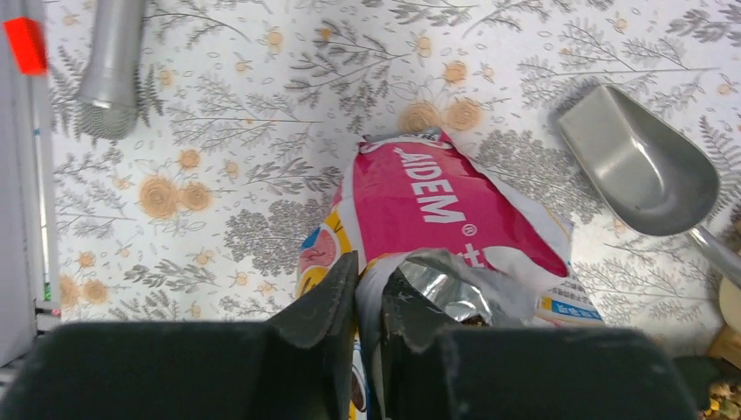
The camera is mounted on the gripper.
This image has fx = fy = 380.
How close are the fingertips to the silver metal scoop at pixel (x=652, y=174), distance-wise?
0.326 meters away.
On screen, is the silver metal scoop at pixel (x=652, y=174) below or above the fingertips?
In the photo, the silver metal scoop at pixel (x=652, y=174) is above the fingertips.
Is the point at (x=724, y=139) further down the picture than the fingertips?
No.
